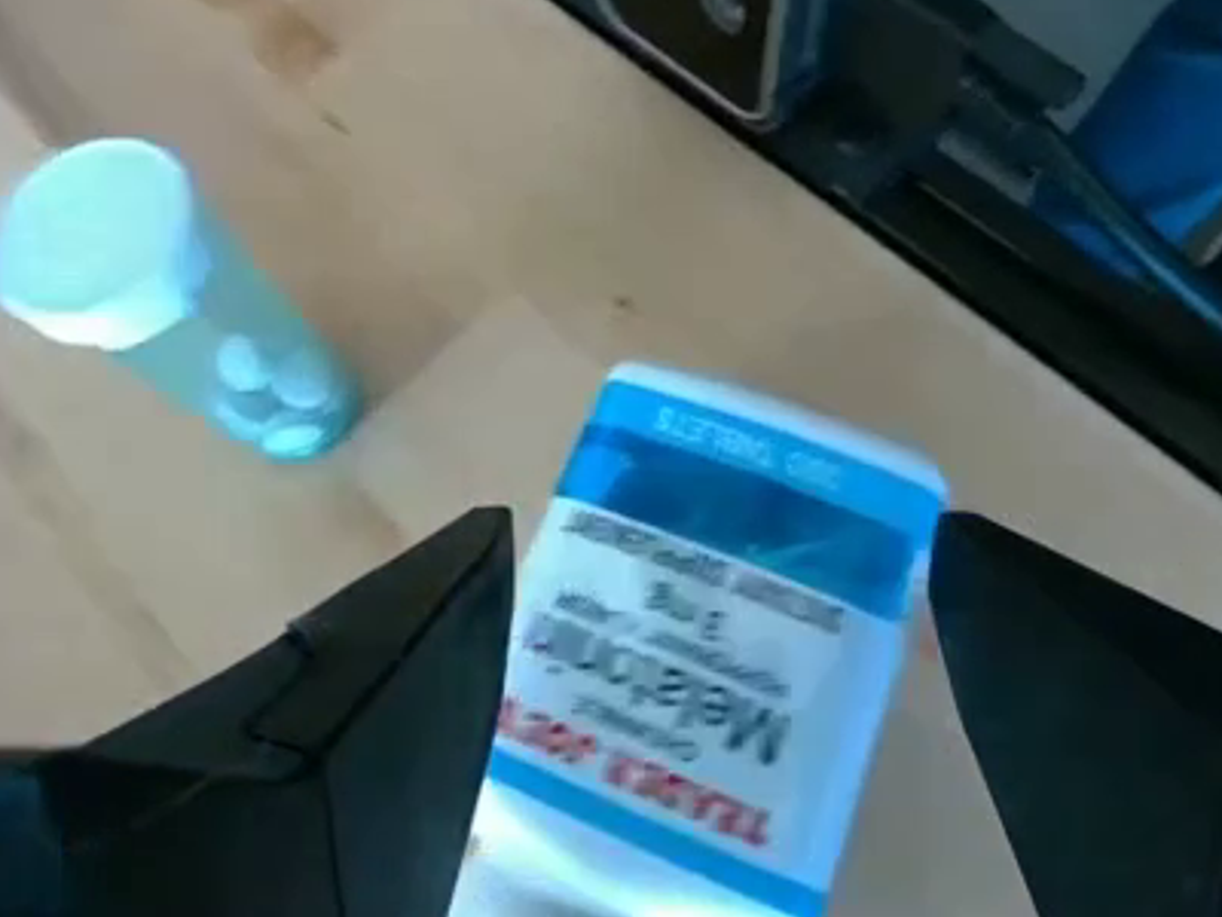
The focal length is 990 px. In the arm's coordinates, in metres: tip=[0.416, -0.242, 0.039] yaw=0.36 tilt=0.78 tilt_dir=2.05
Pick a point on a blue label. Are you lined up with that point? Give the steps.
Blue label: at (710, 631)
Going straight down, the gripper lands at: (746, 581)
Offset right in the picture ~ -0.005 m
Offset up in the picture ~ -0.005 m
Picture right, in the arm's axes = (cos(yaw), sin(yaw)) = (cos(0.36), sin(0.36)) = (0.936, 0.352)
Picture up, in the arm's axes = (-sin(yaw), cos(yaw)) = (-0.352, 0.936)
Move = offset right * picture right + offset up * picture up = -0.005 * (0.936, 0.352) + (-0.005) * (-0.352, 0.936) = (-0.003, -0.006) m
New position = tip + move = (0.416, -0.242) + (-0.003, -0.006) = (0.413, -0.248) m
Distance to move = sqrt((-0.003)**2 + (-0.006)**2) = 0.007 m
Lined up (within 0.02 m)? 0.007 < 0.02, so yes
